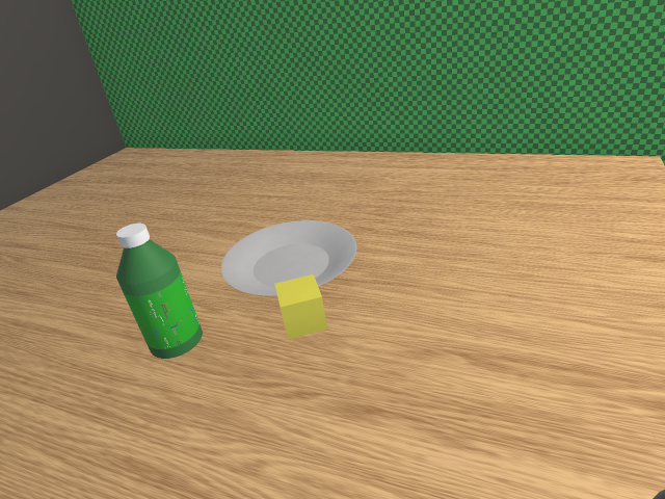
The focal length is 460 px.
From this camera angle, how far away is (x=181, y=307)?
51.8 cm

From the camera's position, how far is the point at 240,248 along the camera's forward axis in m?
0.70

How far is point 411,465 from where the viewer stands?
1.264ft

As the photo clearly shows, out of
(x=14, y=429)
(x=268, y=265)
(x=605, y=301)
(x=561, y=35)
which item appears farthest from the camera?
(x=561, y=35)

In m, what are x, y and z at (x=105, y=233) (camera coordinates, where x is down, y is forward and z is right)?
(-0.030, 0.845, -0.421)

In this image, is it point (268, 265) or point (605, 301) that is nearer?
point (605, 301)

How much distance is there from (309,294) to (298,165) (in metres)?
0.55

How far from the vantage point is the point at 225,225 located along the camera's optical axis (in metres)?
0.81

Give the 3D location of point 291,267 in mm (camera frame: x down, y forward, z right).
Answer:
(26, 660, -59)

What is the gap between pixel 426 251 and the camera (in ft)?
2.16

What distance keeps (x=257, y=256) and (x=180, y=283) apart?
0.628 ft

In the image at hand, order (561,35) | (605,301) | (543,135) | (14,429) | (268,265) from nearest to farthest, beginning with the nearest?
(14,429) < (605,301) < (268,265) < (561,35) < (543,135)

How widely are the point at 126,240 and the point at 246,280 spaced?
0.20 m

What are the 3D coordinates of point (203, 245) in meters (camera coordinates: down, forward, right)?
(-0.006, 0.757, -0.215)

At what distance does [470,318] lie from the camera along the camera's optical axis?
52.8 cm

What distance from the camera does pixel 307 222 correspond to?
0.73 metres

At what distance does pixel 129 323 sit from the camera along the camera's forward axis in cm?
60.2

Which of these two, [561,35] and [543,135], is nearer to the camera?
[561,35]

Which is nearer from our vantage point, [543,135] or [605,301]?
[605,301]

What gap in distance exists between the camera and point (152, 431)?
449mm

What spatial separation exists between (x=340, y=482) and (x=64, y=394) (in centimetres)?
33.1

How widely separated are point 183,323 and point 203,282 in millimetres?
145

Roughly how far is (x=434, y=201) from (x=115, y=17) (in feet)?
2.94
